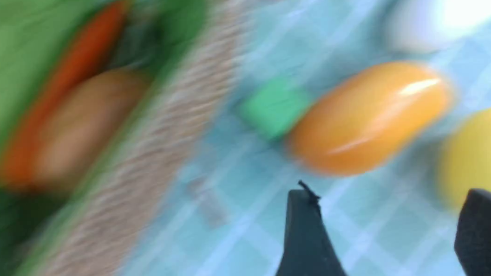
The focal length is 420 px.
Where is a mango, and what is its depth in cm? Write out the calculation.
Pixel: (368, 117)
Edge pixels: (308, 166), (430, 69)
Size in the image = sqrt((430 - 308)^2 + (166 - 69)^2) = 156 px
Actual size: about 10.7 cm
Distance = focal length * actual size / size in the image = 420 * 10.7 / 156 = 28.8 cm
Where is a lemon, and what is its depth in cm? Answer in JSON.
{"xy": [484, 151], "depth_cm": 28.1}
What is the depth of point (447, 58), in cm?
34.6
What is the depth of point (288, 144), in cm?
32.3
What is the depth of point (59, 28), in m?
0.289
